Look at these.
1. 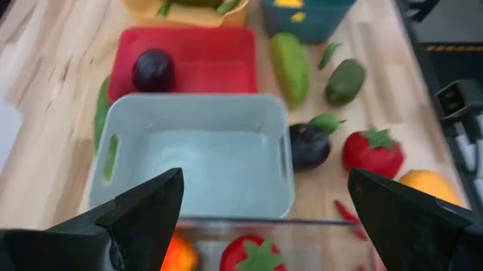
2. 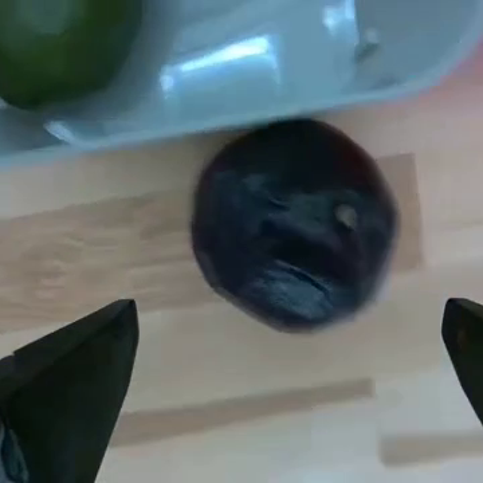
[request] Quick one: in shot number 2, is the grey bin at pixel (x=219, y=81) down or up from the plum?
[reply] Up
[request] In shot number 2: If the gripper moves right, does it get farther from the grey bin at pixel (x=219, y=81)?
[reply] Yep
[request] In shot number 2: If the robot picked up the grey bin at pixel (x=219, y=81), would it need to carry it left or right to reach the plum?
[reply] Right
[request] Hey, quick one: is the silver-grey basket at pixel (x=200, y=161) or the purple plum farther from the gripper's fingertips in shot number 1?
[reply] The purple plum
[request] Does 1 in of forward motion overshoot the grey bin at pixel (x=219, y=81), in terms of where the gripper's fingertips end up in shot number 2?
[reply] Nope
